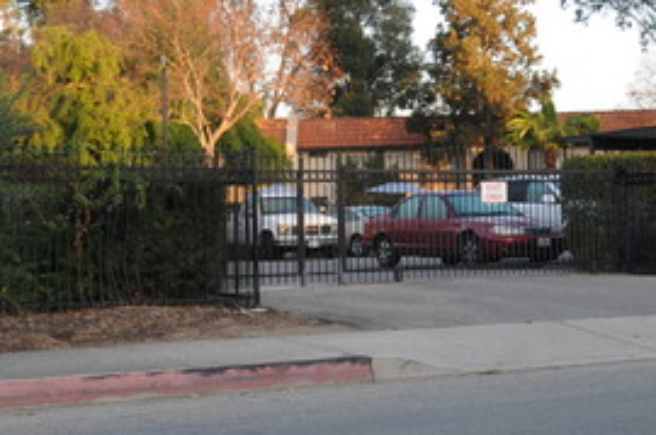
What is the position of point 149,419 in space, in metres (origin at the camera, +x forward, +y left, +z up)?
(9.79, 1.27, -1.43)

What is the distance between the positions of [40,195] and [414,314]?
4.38 metres

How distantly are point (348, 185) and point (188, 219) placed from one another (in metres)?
6.66

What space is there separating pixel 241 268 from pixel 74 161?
3048mm

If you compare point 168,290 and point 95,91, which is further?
point 95,91

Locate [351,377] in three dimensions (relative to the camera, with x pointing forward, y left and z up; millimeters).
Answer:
(12050, -199, -1398)

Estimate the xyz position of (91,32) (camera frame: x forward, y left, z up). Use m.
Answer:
(25.94, 4.52, 3.52)

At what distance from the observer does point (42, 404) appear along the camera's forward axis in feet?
34.9

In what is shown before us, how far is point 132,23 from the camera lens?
174ft

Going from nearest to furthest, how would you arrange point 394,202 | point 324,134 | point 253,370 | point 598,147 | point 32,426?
point 32,426 < point 253,370 < point 394,202 < point 598,147 < point 324,134

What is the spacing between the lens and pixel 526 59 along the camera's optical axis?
60237 millimetres

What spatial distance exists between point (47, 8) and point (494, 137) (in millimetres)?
20909

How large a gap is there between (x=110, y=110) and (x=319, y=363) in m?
14.3

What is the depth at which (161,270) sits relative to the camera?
15595mm

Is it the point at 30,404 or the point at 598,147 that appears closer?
the point at 30,404

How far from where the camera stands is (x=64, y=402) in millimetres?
10724

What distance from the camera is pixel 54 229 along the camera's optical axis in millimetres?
14628

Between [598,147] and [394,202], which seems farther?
[598,147]

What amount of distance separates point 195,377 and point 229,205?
5.25m

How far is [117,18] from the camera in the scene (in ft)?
182

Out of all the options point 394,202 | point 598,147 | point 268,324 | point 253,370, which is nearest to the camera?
point 253,370

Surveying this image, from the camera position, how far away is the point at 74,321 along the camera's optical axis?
45.8 ft

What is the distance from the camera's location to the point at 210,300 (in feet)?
51.8
